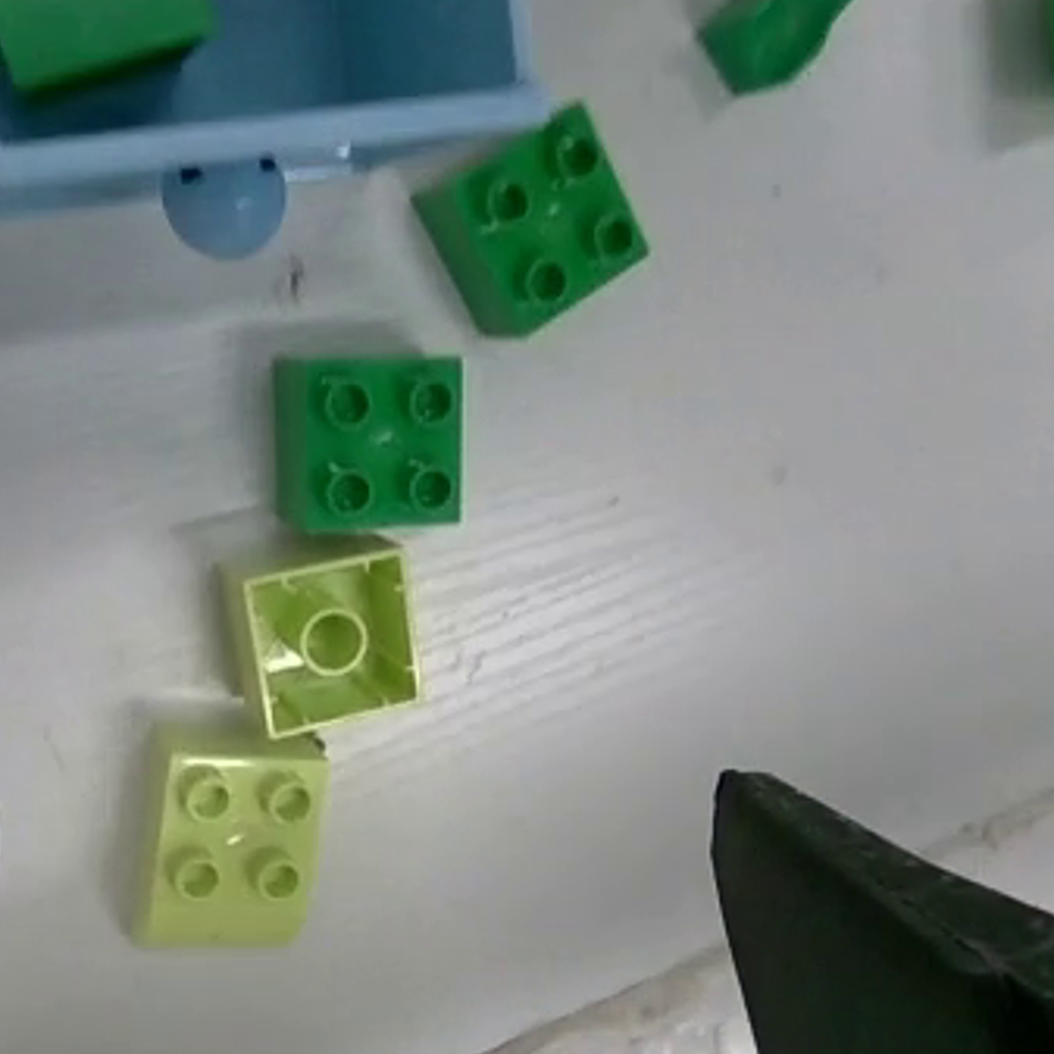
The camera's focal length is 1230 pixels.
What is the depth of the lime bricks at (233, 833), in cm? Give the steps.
True span ≈ 4.4 cm
Edges: (220, 945), (246, 724)
Span in pixels = √((246 − 220)² + (945 − 724)²) = 223 px
Distance from the camera = focal length × true span / span in pixels = 1230 × 4.4 / 223 = 24.3 cm
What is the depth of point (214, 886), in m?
0.236
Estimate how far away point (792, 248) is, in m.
0.266
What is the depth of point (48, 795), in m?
0.242
